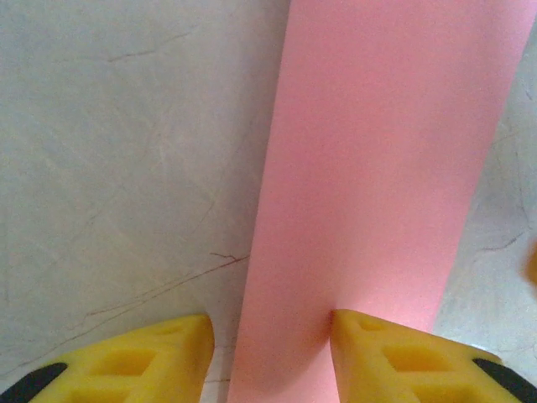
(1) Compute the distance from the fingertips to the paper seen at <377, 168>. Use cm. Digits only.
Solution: 5.4
